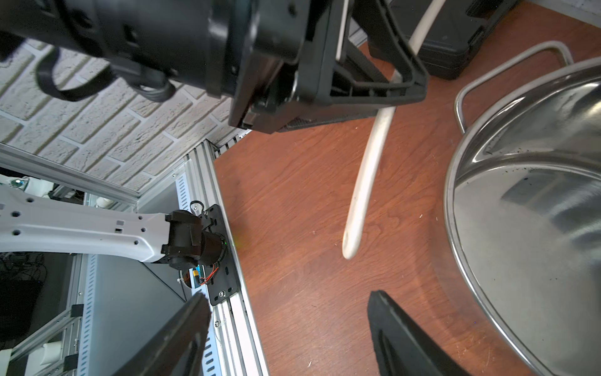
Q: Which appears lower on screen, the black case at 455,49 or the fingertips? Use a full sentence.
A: In the picture, the fingertips appear lower than the black case at 455,49.
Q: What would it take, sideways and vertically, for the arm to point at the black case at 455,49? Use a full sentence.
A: The end effector points straight at the black case at 455,49 after shifting 26.6 cm right and 12.1 cm up.
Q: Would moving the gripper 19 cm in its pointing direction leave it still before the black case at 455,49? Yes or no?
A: Yes.
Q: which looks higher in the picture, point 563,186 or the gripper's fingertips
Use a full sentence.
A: In the picture, point 563,186 appears higher than the gripper's fingertips.
